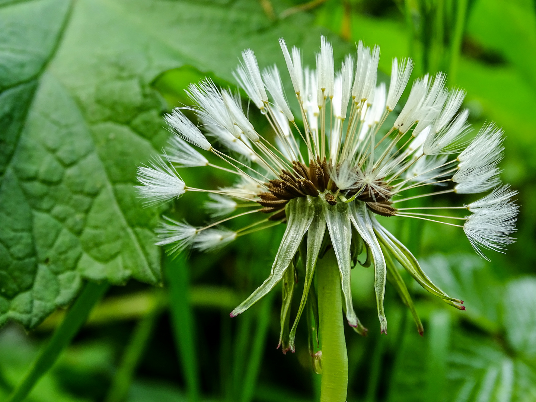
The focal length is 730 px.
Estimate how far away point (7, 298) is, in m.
0.090
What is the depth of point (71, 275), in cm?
9.3
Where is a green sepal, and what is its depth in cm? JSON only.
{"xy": [309, 262], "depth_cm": 7.5}
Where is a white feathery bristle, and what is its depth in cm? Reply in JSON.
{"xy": [480, 162], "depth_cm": 8.2}
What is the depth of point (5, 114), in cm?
9.6
